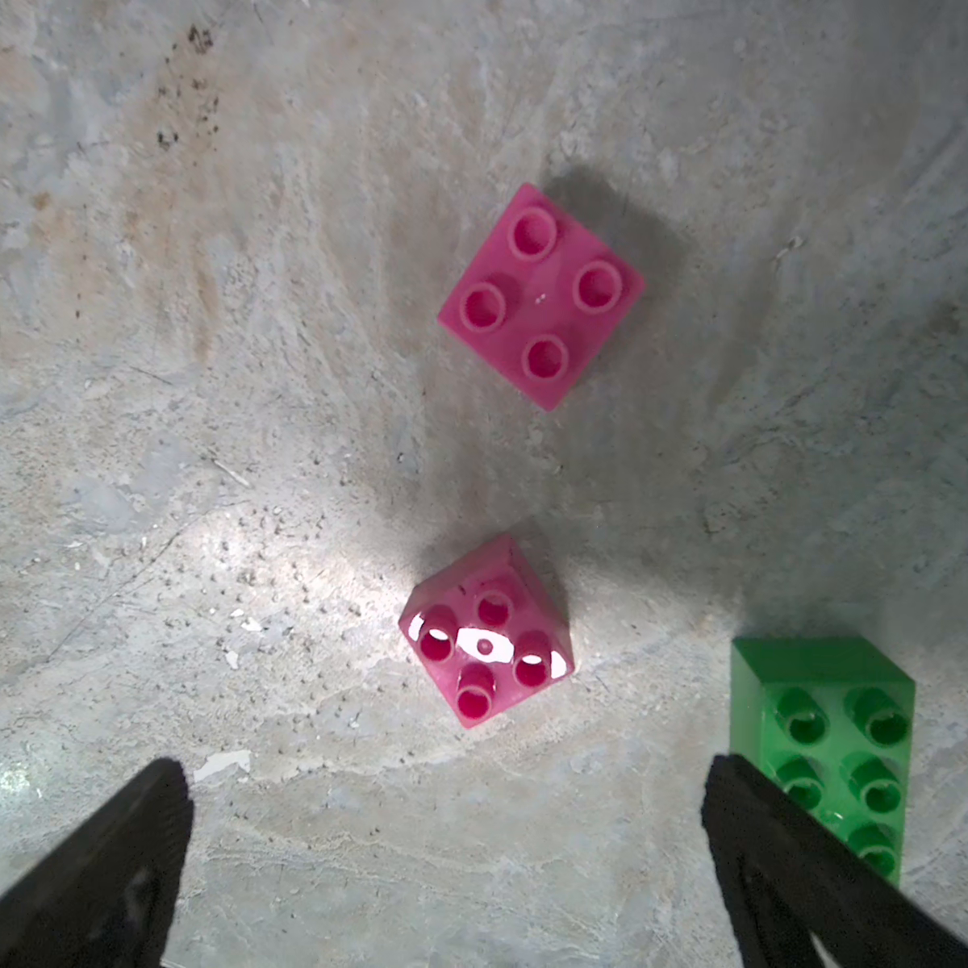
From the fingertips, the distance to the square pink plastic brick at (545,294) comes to 0.091 meters.
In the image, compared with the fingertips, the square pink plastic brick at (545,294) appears higher.
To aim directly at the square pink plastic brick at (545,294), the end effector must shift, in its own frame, up.
